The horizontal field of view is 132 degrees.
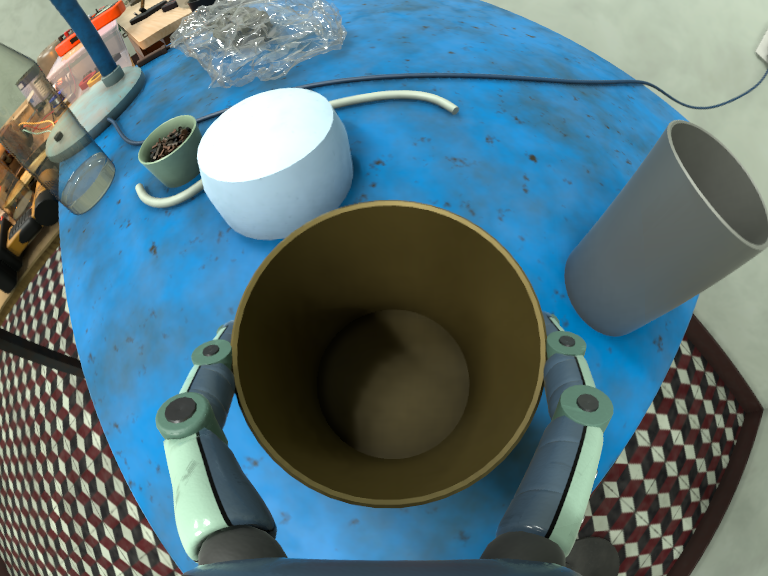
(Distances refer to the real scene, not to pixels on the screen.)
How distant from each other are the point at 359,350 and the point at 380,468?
0.066 metres

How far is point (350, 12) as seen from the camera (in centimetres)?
35.3

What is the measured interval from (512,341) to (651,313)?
0.101 meters

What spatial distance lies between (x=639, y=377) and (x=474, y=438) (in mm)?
138

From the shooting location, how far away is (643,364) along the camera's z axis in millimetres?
158

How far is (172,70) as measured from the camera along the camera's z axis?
1.078 feet

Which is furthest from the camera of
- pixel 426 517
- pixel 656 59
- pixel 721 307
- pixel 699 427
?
pixel 699 427

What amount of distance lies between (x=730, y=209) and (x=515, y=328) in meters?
0.140

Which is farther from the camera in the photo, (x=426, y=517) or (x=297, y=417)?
(x=426, y=517)

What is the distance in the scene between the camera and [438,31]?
31.5cm

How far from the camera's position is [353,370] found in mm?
161

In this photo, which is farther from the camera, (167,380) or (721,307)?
(721,307)

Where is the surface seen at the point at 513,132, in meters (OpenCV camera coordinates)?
(0.104, -0.125, 0.234)

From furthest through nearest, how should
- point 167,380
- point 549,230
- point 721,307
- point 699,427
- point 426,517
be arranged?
point 699,427, point 721,307, point 549,230, point 167,380, point 426,517

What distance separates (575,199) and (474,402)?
0.544 feet

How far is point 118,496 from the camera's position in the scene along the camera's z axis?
0.739 m

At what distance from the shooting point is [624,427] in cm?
14.4

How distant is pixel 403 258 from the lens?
12.1 centimetres

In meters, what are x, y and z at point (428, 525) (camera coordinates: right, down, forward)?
(0.022, 0.117, 0.134)

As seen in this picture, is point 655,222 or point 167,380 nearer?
point 655,222

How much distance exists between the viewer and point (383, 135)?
235mm

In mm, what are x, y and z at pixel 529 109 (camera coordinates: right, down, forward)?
(129, -159, 247)

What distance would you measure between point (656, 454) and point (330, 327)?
1.213 meters
